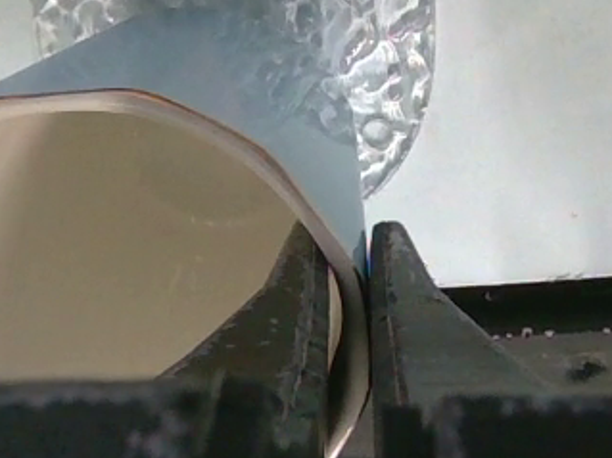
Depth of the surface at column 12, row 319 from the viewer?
Approx. 154 millimeters.
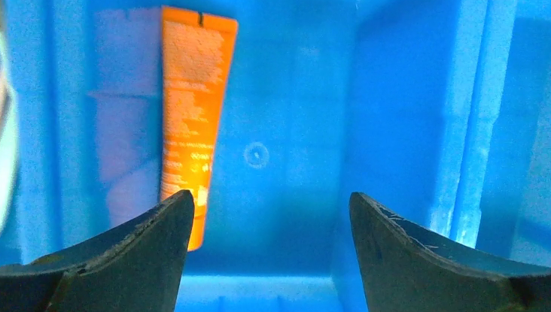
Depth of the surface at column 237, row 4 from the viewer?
Approx. 210 millimeters.
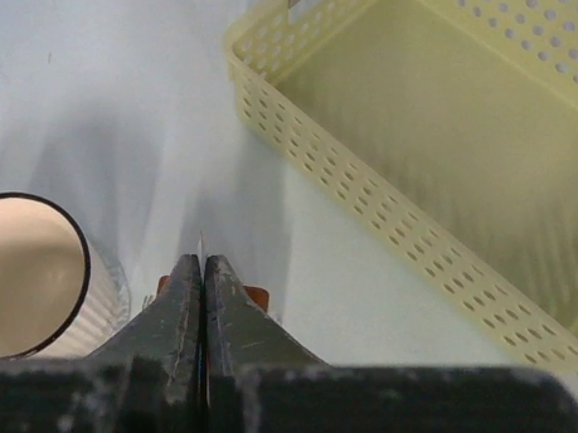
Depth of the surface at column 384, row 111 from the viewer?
Approx. 416 millimeters.
